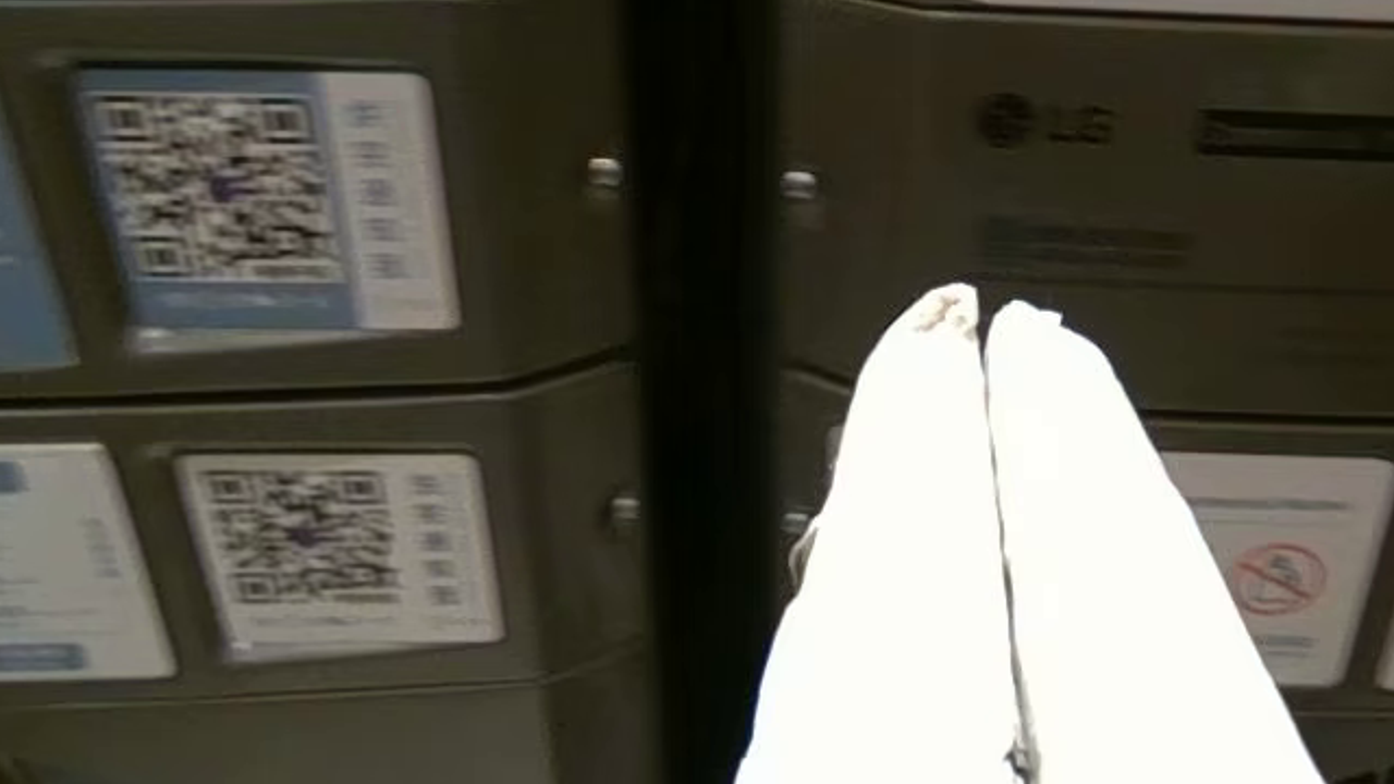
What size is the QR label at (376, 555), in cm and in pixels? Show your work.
True size ≈ 9.9 cm
Edge pixels: (203, 555), (488, 555)
Apparent size = 488 − 203 = 285 px
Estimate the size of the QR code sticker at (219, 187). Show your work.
True size ≈ 6.4 cm
Edge pixels: (114, 187), (332, 187)
Apparent size = 332 − 114 = 218 px
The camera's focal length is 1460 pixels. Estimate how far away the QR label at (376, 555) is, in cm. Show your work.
Depth = focal length × true size ÷ apparent size = 1460 × 9.9 ÷ 285 = 50.7 cm
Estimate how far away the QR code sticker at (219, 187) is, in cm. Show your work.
Depth = focal length × true size ÷ apparent size = 1460 × 6.4 ÷ 218 = 42.9 cm
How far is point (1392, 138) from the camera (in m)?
0.424
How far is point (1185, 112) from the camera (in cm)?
42.0
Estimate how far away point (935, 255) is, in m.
0.450
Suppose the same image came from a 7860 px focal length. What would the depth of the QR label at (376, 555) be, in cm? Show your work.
Depth = focal length × true size ÷ apparent size = 7860 × 9.9 ÷ 285 = 273.0 cm
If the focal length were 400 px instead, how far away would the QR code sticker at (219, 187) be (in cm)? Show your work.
Depth = focal length × true size ÷ apparent size = 400 × 6.4 ÷ 218 = 11.7 cm
